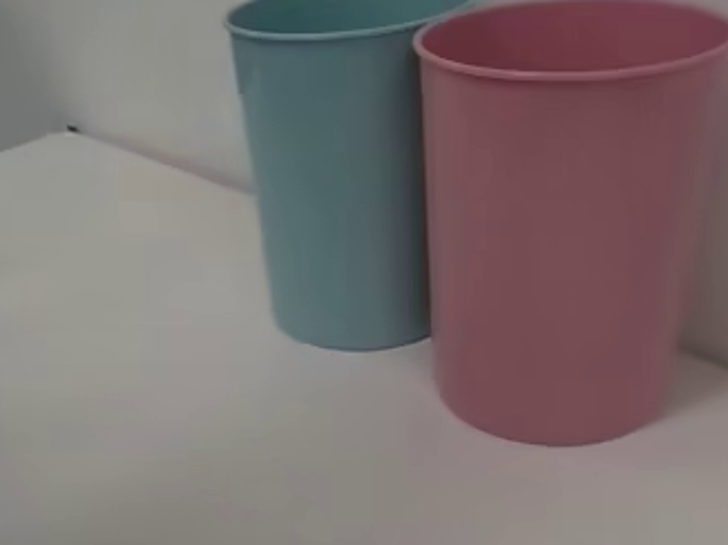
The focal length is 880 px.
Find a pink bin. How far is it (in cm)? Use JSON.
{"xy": [566, 184], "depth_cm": 43.4}
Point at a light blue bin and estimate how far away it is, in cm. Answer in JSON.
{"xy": [331, 99], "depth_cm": 52.8}
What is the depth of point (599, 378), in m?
0.500
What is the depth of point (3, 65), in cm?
124.1
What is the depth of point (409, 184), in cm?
56.4
